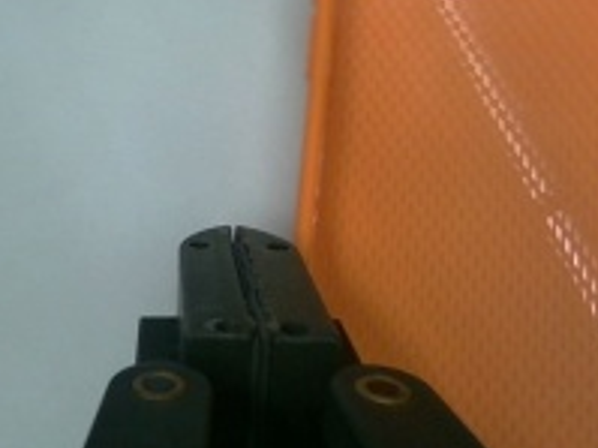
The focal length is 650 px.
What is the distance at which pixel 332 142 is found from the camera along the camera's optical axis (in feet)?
0.388

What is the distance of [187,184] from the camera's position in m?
0.116

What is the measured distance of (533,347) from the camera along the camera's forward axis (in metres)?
0.113

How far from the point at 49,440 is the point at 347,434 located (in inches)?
2.53

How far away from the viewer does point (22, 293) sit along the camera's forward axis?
11.1 cm

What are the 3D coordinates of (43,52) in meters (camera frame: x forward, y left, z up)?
(0.121, 0.050, 0.034)

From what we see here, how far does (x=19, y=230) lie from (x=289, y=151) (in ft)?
0.169

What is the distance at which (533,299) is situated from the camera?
0.115m

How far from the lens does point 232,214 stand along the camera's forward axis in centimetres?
11.6

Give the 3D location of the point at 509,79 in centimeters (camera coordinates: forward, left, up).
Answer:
(12.3, -3.5, 2.5)

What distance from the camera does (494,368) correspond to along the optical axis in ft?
0.367

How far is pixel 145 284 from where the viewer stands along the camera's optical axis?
0.112 meters

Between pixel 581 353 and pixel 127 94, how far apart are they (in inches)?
3.47

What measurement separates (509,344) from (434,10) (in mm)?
60

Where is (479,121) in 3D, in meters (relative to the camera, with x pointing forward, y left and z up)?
(0.121, -0.030, 0.018)

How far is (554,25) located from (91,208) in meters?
0.088

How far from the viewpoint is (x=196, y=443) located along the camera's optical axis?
58mm
